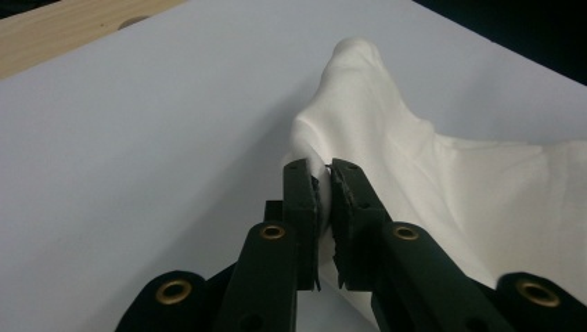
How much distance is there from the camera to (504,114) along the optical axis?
264 millimetres

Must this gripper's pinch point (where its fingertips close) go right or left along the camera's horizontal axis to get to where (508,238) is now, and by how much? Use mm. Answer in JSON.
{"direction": "right", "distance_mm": 122}

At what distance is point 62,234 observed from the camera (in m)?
0.151

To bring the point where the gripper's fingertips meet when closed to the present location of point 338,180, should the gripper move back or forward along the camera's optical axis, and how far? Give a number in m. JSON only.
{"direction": "back", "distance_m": 0.021}

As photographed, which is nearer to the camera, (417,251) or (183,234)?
(417,251)

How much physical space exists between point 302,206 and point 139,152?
0.474 feet

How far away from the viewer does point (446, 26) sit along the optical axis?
33.6cm

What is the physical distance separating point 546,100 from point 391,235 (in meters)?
0.322

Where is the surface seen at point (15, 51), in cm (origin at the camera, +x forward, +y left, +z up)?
(23.9, 22.1, 9.1)

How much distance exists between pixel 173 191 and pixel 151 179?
16mm

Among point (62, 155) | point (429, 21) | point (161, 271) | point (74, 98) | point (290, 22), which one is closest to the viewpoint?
point (161, 271)

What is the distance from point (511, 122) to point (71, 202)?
331mm

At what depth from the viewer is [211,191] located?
17.7 cm

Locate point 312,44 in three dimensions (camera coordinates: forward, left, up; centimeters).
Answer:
(27.4, -1.8, 11.1)

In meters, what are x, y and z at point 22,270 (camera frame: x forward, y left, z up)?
(0.139, 0.126, -0.049)

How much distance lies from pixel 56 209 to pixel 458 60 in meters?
0.352

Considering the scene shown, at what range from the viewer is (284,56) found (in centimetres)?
25.8

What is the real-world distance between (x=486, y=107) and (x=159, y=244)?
0.282m

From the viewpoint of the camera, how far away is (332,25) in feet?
0.976

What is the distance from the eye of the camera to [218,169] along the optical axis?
7.34 inches

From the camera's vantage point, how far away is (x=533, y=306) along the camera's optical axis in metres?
0.052

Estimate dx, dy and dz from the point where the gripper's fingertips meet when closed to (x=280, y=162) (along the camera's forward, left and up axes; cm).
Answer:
(8.4, 1.8, 0.9)

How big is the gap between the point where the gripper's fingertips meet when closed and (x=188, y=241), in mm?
87

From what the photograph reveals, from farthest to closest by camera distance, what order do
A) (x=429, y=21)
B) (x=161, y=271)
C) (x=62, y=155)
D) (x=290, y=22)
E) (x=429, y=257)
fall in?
(x=429, y=21) > (x=290, y=22) > (x=62, y=155) > (x=161, y=271) > (x=429, y=257)

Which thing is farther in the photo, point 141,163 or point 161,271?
point 141,163

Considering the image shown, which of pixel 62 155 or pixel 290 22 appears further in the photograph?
pixel 290 22

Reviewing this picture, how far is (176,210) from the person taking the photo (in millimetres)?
167
